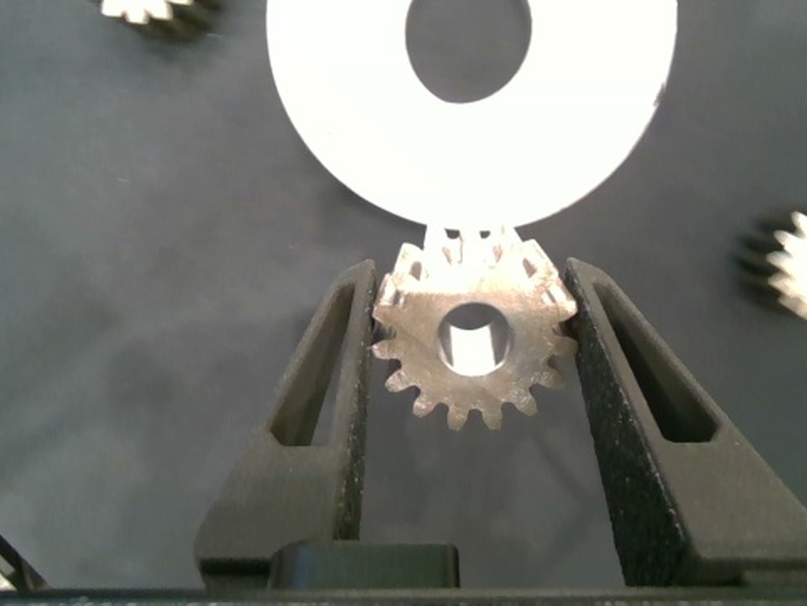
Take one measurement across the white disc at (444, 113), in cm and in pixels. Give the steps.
Real size ≈ 13.0 cm
Endpoints: (288, 113), (651, 113)
Size in the image = 651 - 288 = 363 px
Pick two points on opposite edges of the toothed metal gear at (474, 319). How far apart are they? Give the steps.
Real size ≈ 3.7 cm
Endpoints: (474, 231), (474, 409)
Size in the image = 409 - 231 = 178 px
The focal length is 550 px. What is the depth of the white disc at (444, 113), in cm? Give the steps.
Depth = focal length × real size / size in the image = 550 × 13.0 / 363 = 19.7 cm
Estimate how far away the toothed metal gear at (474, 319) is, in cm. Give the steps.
Depth = focal length × real size / size in the image = 550 × 3.7 / 178 = 11.4 cm
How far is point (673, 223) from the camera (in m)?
0.206
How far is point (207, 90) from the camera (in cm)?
20.2
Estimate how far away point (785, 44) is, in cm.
19.3
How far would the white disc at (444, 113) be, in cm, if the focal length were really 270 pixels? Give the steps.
Depth = focal length × real size / size in the image = 270 × 13.0 / 363 = 9.7 cm
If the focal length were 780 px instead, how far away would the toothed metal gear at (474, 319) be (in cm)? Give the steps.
Depth = focal length × real size / size in the image = 780 × 3.7 / 178 = 16.2 cm
